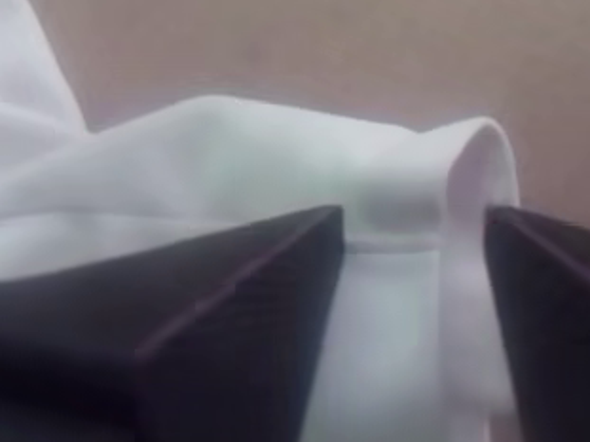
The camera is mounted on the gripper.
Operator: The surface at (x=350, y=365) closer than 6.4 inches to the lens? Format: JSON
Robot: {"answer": true}
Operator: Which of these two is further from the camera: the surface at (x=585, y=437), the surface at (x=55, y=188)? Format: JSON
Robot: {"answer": "surface at (x=55, y=188)"}
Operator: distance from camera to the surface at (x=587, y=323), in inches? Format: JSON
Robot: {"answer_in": 2.6}
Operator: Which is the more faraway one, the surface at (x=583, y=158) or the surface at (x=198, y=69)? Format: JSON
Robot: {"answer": "surface at (x=198, y=69)"}
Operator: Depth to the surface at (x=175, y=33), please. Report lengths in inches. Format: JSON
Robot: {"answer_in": 6.5}
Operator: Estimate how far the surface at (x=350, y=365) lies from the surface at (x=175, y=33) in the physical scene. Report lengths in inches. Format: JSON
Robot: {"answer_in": 3.8}
